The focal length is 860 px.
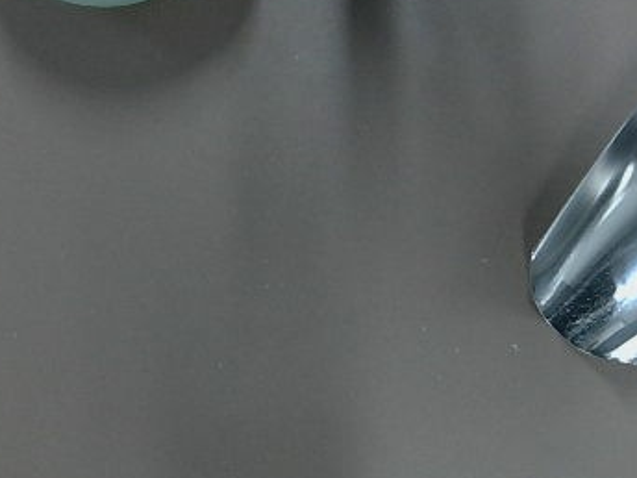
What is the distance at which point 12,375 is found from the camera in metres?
0.423

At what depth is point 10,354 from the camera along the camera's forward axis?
42.5cm

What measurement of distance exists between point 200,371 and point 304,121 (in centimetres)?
13.1

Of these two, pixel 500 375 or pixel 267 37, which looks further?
pixel 267 37

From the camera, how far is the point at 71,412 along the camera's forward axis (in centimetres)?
41.7

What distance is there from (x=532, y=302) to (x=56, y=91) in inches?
10.05

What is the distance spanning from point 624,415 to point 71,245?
0.277 metres

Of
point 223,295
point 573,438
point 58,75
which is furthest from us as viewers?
point 58,75

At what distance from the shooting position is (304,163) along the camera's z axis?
16.53 inches

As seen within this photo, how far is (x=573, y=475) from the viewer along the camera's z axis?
15.01 inches

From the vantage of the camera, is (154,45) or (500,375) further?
(154,45)

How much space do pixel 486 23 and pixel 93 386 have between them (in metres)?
0.258

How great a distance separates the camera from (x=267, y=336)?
1.344ft

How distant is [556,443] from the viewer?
384 mm

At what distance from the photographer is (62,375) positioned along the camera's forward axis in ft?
1.378

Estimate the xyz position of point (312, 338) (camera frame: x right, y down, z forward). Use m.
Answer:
(-0.003, 0.047, 0.407)

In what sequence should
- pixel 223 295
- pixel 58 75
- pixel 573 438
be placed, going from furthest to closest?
pixel 58 75, pixel 223 295, pixel 573 438

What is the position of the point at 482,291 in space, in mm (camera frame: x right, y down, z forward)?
(77, 25, 399)

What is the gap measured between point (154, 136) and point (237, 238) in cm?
6.6

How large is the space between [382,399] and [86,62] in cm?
22.2

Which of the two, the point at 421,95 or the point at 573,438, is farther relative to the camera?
the point at 421,95

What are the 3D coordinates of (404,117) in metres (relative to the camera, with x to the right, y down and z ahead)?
(0.042, -0.059, 0.417)

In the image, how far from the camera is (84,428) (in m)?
0.415
